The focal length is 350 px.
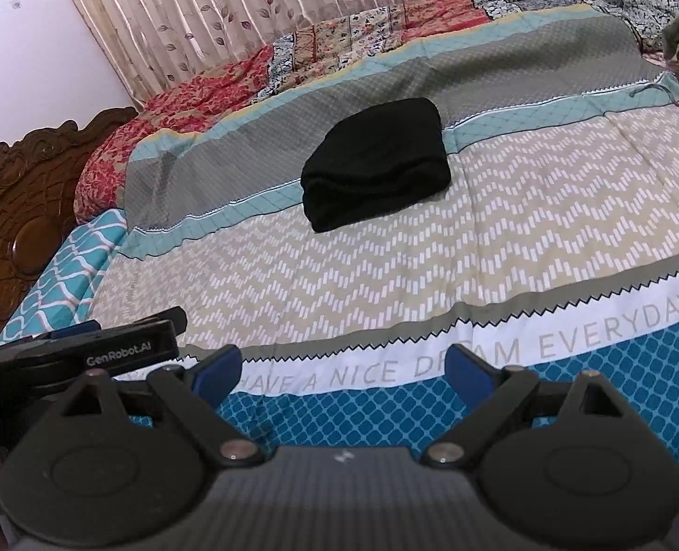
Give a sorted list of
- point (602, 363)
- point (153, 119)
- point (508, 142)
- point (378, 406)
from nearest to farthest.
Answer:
1. point (602, 363)
2. point (378, 406)
3. point (508, 142)
4. point (153, 119)

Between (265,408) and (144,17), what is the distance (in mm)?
1575

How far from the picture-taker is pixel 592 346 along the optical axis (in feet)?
0.590

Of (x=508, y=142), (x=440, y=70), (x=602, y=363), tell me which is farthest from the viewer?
(x=440, y=70)

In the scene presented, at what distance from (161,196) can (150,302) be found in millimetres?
362

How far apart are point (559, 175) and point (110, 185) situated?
3.305 feet

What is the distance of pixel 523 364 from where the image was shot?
20.2 centimetres

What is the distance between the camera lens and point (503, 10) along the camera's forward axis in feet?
1.804

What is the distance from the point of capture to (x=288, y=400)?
0.276m

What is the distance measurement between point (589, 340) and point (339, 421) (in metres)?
0.184

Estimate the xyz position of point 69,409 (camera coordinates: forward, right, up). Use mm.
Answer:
(60, -64, -33)

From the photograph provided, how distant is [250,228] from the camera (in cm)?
52.6

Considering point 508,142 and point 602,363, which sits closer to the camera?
point 602,363

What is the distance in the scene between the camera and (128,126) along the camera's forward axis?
95.9cm

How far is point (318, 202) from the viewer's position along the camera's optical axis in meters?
0.424

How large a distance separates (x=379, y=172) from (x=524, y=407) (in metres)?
0.341

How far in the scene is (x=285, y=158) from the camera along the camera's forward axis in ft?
2.107

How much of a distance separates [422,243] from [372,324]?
99mm

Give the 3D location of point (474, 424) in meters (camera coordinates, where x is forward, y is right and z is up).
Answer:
(0.064, 0.028, -0.031)

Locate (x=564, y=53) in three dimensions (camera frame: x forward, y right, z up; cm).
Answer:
(42.4, 39.8, 38.7)

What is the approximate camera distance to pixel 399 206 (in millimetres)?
393

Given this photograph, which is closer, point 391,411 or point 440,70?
point 391,411

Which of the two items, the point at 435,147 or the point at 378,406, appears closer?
the point at 378,406
